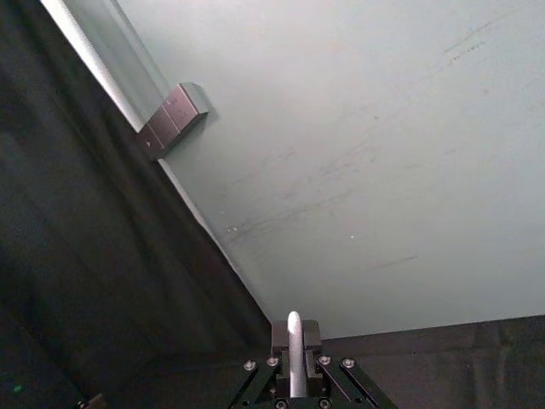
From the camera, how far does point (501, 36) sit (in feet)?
1.619

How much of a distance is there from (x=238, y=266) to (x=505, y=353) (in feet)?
2.496

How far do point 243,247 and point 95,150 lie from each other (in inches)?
19.29

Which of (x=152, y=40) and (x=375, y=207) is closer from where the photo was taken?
(x=375, y=207)

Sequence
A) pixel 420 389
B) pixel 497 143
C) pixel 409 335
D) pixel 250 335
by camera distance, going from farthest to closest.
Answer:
pixel 250 335
pixel 497 143
pixel 409 335
pixel 420 389

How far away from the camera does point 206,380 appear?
0.617m

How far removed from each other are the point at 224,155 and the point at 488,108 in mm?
573

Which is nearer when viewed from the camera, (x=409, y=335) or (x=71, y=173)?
(x=409, y=335)

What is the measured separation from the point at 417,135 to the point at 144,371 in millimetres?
836

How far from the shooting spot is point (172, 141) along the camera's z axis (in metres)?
0.893

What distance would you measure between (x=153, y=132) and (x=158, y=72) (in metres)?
0.154

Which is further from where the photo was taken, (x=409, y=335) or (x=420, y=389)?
(x=409, y=335)

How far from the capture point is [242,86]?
75.2 centimetres

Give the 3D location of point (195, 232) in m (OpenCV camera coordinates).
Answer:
(-0.221, 0.078, 0.967)

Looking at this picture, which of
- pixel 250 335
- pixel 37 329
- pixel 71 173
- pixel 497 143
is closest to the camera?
pixel 497 143

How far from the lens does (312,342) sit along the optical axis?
0.144 m

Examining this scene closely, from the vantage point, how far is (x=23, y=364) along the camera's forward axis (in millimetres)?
743

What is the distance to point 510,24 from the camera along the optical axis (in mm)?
483

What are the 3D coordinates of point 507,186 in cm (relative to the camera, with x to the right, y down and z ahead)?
(40.3, -3.2, 56.8)

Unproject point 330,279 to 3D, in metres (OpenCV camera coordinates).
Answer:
(0.148, 0.189, 0.847)

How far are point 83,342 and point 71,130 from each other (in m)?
0.549

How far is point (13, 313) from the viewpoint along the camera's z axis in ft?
2.481

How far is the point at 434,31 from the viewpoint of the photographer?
0.531 meters
